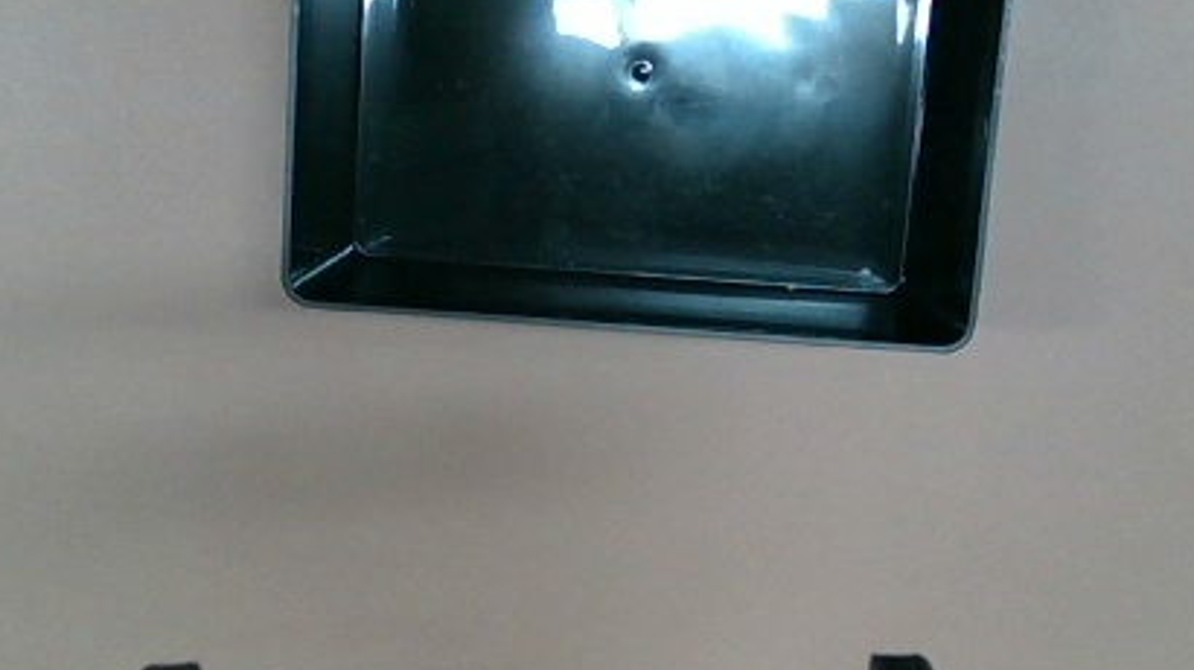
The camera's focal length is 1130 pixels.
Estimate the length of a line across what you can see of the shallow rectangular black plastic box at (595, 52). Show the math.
True size ≈ 33.1 cm
Opposite edges: (291, 30), (994, 81)
Size in the image = √((994 − 291)² + (81 − 30)²) = 705 px
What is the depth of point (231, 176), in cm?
61.0
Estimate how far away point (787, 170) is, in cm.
59.8
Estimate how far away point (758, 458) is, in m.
0.63
